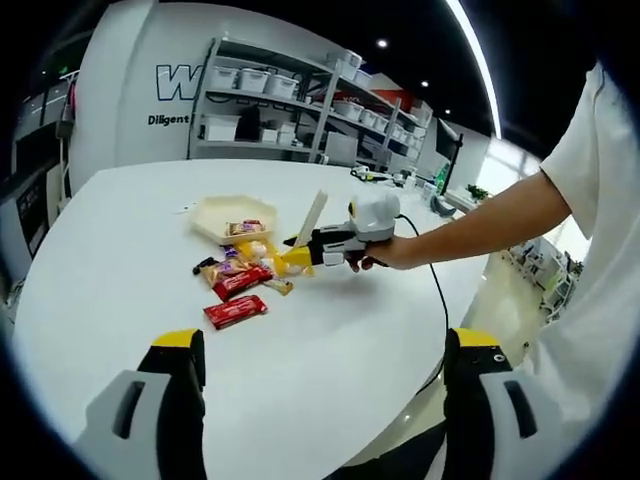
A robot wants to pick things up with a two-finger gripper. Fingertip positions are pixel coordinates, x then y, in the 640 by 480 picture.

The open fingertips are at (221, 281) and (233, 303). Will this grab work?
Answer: No

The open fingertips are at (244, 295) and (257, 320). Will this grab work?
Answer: Yes

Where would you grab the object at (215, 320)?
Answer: [[217, 302], [235, 331]]

